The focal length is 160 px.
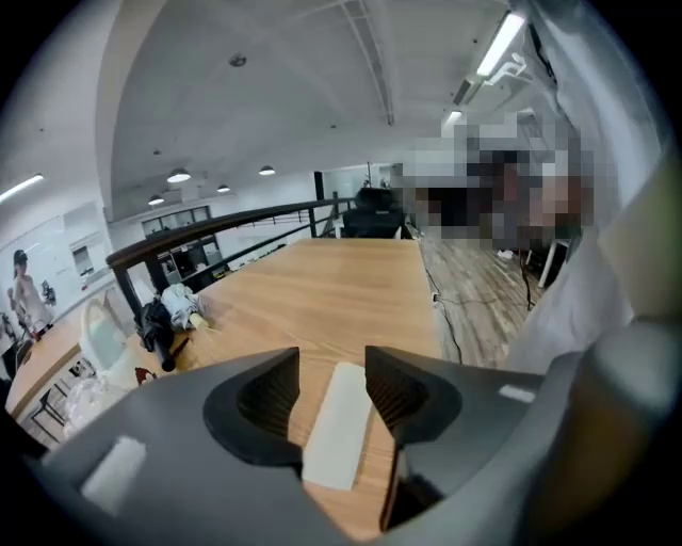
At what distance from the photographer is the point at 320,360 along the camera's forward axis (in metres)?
0.269

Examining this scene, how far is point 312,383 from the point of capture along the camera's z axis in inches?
8.97

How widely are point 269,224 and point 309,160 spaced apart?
10.653 feet

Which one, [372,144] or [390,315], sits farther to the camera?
[372,144]

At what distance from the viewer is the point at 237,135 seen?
129.63 inches

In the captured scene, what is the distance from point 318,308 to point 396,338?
0.210 metres

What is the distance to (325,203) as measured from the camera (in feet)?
6.345

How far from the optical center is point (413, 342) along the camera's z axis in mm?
278

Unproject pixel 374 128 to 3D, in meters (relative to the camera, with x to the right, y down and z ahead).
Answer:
(1.210, -4.394, 4.025)

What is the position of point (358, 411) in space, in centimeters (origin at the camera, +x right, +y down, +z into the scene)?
(3.0, 18.9, 16.8)

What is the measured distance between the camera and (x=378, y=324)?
0.338 metres

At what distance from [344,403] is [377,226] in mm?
1112

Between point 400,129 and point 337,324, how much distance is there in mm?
6017

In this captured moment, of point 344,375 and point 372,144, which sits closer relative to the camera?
point 344,375

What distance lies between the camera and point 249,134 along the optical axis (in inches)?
136.76

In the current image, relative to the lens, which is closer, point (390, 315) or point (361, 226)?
point (390, 315)

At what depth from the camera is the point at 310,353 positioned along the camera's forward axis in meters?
0.285
